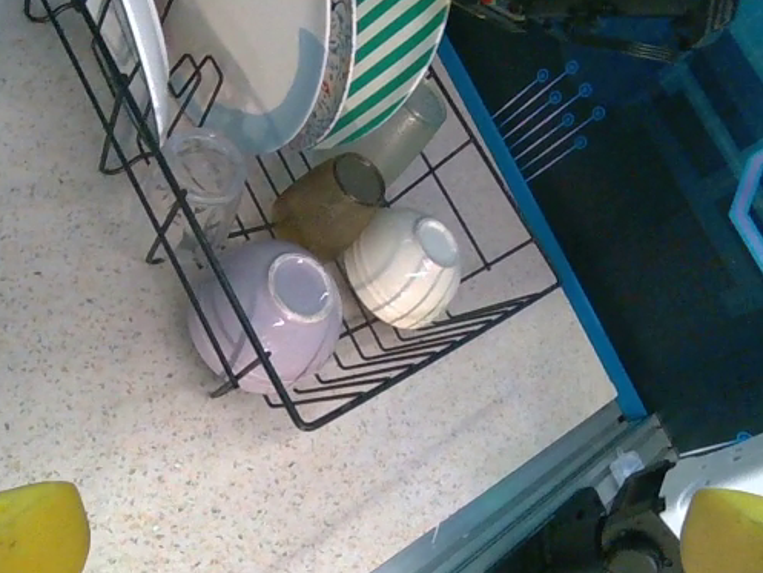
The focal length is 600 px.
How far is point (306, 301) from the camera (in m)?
0.405
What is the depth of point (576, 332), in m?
0.767
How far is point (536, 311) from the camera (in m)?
0.733
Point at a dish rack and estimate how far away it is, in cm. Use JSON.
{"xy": [378, 346], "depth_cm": 54.7}
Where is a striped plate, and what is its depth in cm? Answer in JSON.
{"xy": [401, 14], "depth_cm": 42.6}
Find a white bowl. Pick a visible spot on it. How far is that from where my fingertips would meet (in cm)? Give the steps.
Where the fingertips would meet: at (381, 518), depth ~ 9.3 cm
White bowl: at (401, 264), depth ~ 50.2 cm
Ahead = object depth - fingertip depth = 50.2 - 9.3 = 40.9 cm
Right of the fingertips ~ 2.3 cm
Down from the fingertips ~ -6.2 cm
Straight-line distance = sqrt(ahead**2 + right**2 + down**2) = sqrt(40.9**2 + 2.3**2 + (-6.2)**2) = 41.4 cm
